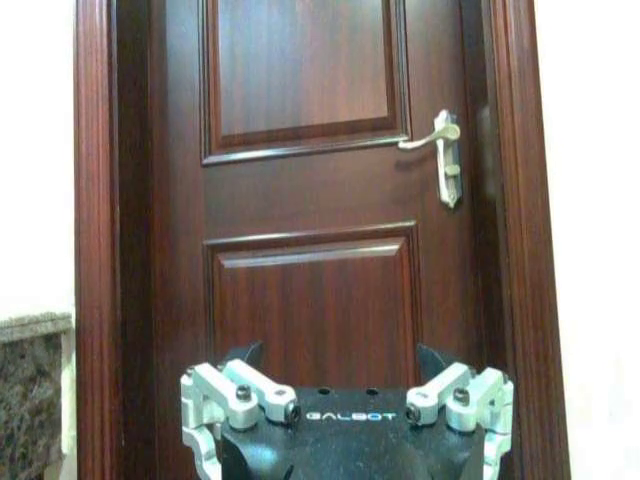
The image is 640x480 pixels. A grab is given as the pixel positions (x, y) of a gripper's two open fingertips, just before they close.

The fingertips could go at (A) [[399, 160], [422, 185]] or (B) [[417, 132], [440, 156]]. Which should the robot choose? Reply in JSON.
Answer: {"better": "B", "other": "finger_hits_object"}

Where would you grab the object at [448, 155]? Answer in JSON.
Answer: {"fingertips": [[420, 137], [434, 154]]}

